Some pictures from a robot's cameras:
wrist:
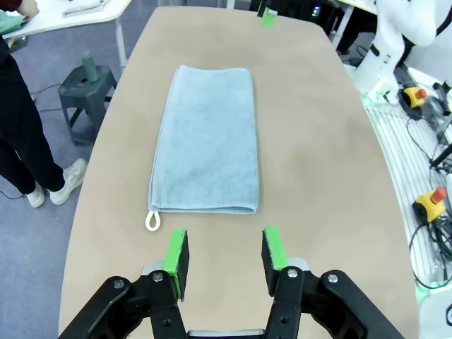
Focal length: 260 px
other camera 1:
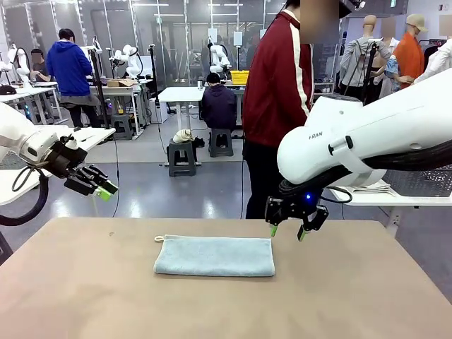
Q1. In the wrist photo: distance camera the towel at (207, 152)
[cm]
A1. approximately 44.5cm

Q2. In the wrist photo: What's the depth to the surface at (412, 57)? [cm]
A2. approximately 229.9cm

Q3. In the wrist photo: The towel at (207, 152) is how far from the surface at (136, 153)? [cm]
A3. approximately 12.6cm

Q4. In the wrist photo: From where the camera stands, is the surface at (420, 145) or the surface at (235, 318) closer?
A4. the surface at (235, 318)

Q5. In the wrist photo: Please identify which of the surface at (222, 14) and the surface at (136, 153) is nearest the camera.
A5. the surface at (136, 153)

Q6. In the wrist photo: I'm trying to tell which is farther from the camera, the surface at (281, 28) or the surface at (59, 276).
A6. the surface at (59, 276)

